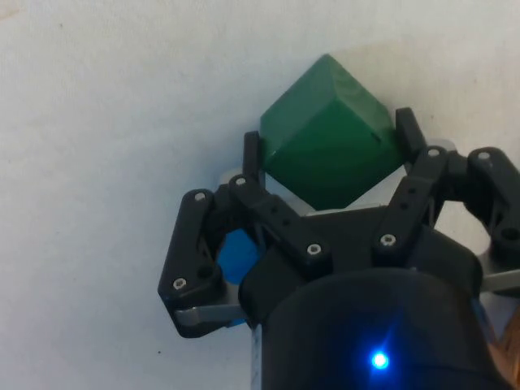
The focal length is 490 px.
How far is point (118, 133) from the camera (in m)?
0.282
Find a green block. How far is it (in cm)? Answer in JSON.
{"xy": [329, 145], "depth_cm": 22.4}
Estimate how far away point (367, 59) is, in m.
0.251
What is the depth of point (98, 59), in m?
0.255
